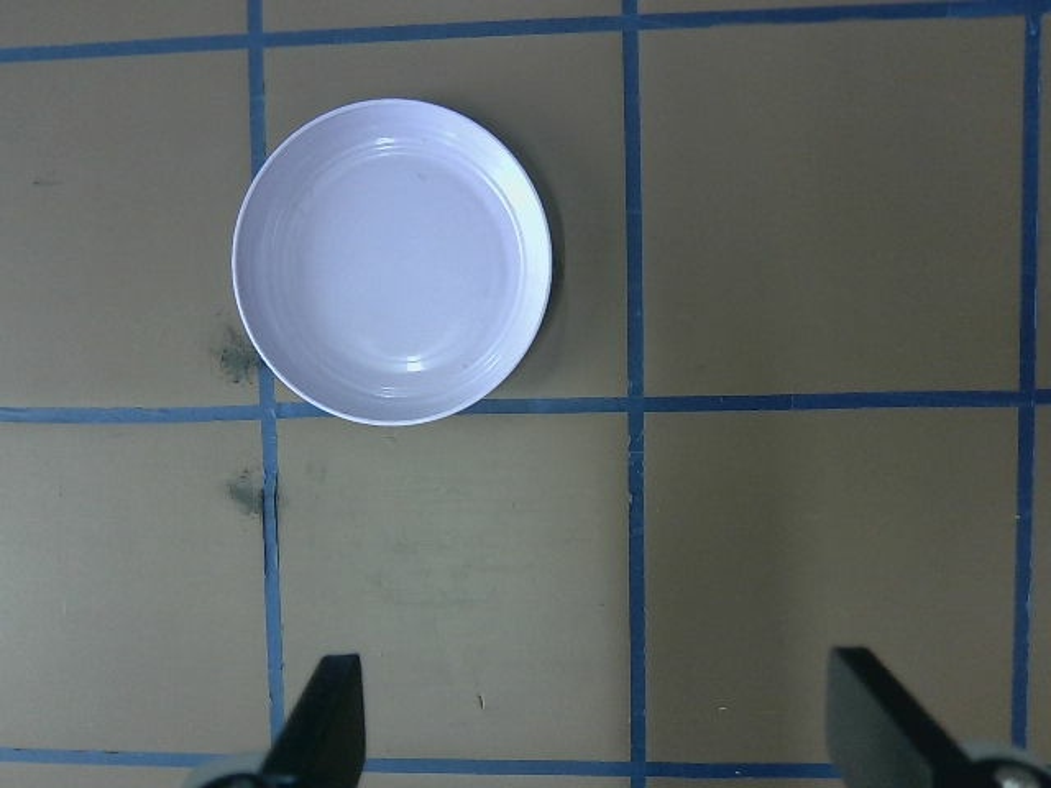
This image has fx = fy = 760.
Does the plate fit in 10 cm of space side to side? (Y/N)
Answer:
N.
